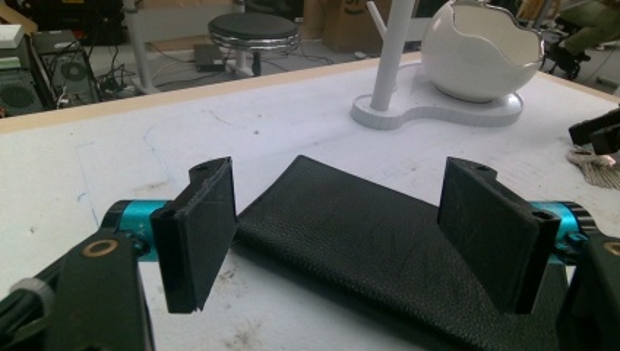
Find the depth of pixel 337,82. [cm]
42.6 centimetres
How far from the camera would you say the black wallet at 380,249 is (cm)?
18.4 centimetres
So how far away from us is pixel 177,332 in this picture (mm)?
155 millimetres
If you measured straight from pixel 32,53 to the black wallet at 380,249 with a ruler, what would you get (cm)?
157.2 centimetres
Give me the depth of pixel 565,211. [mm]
82 millimetres
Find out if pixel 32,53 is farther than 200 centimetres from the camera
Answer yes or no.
no
